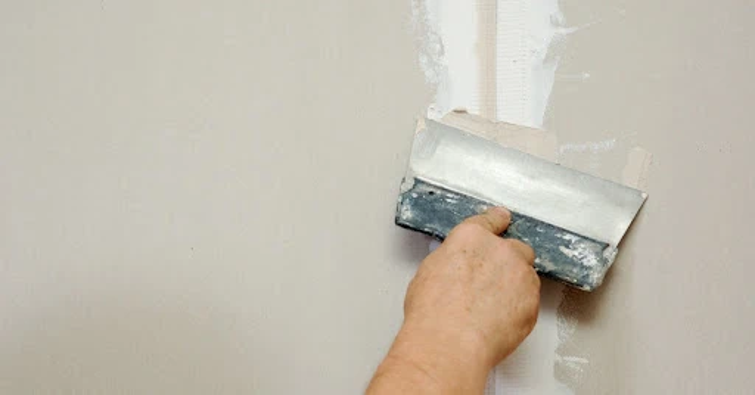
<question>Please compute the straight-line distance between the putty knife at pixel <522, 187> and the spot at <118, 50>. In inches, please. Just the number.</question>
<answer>15.6</answer>
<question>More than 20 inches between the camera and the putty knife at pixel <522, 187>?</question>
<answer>yes</answer>
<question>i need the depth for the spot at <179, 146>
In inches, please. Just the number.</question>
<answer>41.4</answer>
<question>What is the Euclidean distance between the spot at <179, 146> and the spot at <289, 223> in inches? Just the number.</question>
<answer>4.9</answer>
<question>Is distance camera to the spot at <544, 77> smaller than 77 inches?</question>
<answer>yes</answer>
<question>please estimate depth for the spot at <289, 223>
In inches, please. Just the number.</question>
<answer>40.7</answer>
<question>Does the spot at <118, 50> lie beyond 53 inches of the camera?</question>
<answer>no</answer>
